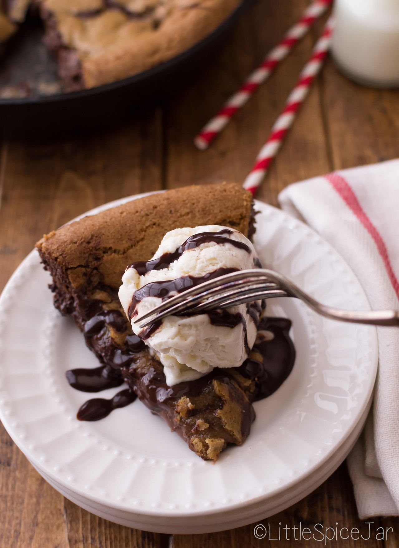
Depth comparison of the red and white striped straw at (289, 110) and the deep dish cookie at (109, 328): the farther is the red and white striped straw.
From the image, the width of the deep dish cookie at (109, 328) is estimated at 9.1cm.
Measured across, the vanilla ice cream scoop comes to 6.2cm.
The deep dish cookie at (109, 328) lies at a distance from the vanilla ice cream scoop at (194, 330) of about 5.2cm.
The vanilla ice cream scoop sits 31.4cm from the camera.
